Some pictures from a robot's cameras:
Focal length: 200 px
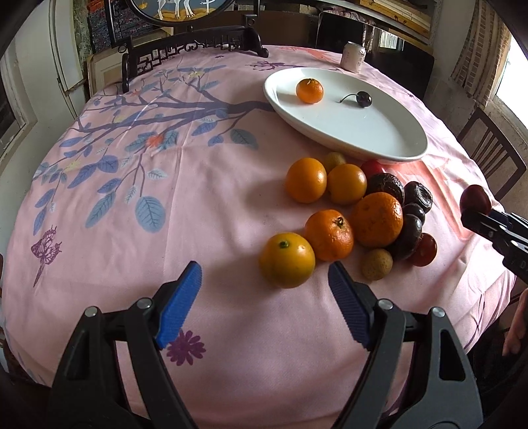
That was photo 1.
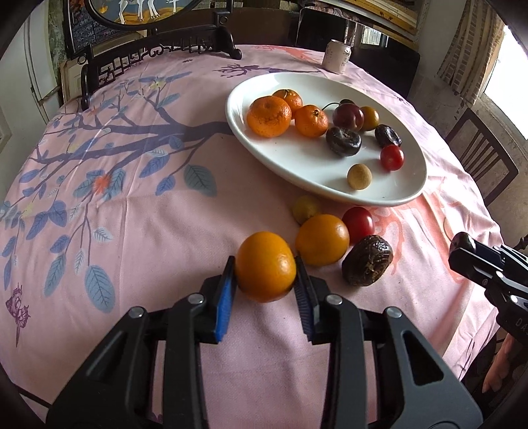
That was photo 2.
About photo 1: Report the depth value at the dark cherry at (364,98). ~269mm
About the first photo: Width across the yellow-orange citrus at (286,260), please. ~34mm
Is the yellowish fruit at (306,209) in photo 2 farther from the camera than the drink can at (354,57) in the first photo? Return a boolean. false
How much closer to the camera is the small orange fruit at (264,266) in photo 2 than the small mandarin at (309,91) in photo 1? 146mm
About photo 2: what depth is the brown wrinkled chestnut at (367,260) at ~118mm
